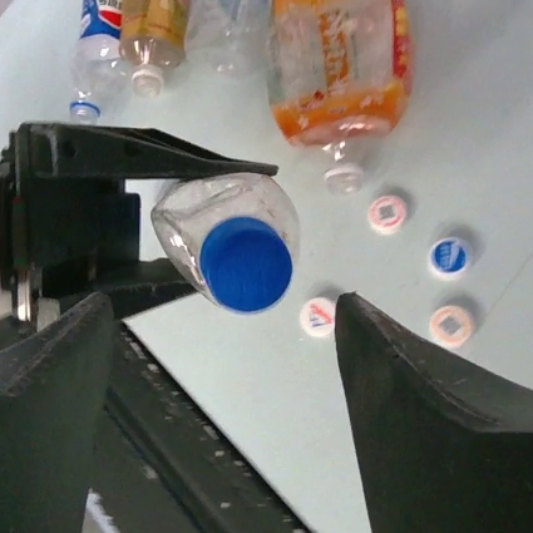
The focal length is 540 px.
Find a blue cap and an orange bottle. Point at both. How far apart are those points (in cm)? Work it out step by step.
Blue cap: pixel (245, 257), depth: about 17.6 cm
Orange bottle: pixel (340, 49), depth: about 44.7 cm
Difference in the image plane: about 18.6 cm
Depth difference = 44.7 - 17.6 = 27.1 cm
Distance = sqrt(difference in the image plane^2 + depth difference^2) = sqrt(18.6^2 + 27.1^2) = 32.9 cm
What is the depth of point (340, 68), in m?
0.449
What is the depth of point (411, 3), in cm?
48.0
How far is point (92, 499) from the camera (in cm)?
46.8
